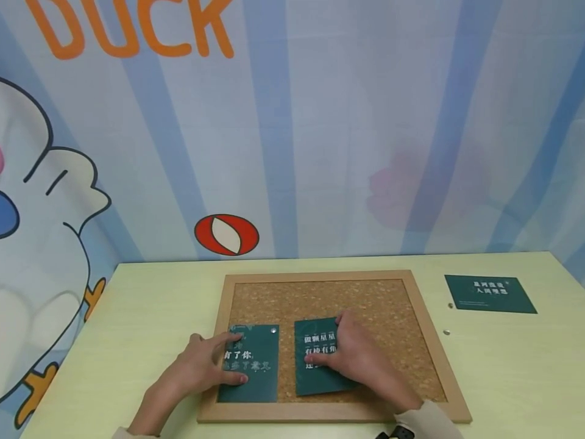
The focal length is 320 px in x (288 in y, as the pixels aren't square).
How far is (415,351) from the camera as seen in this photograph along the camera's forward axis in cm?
54.0

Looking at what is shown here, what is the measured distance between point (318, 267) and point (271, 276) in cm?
10.7

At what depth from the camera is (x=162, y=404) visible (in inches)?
15.37

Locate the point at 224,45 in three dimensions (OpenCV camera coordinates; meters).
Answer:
(-0.092, -0.263, 0.427)

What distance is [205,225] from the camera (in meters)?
0.670

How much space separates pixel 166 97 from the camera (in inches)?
18.88

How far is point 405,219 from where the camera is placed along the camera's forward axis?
0.666 m

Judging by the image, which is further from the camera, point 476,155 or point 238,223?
point 238,223

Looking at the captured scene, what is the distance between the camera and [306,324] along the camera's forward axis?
22.87 inches

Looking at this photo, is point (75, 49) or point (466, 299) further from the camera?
point (466, 299)

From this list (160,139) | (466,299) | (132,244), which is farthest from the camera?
(132,244)

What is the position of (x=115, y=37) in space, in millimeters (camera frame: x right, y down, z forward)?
(-243, -275, 422)

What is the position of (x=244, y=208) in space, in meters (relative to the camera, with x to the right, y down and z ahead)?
(-0.099, -0.025, 0.636)

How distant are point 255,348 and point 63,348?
1.143 feet

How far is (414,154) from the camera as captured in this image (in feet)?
1.824

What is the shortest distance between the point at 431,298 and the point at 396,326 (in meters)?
0.112

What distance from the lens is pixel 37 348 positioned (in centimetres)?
48.9

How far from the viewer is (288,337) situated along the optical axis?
569mm

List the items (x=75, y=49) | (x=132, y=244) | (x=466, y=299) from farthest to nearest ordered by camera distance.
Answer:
(x=132, y=244) > (x=466, y=299) > (x=75, y=49)

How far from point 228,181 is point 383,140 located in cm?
28.8

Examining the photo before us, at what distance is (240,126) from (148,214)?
0.297 meters

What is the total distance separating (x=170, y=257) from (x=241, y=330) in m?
0.287

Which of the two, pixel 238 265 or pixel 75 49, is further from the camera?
pixel 238 265
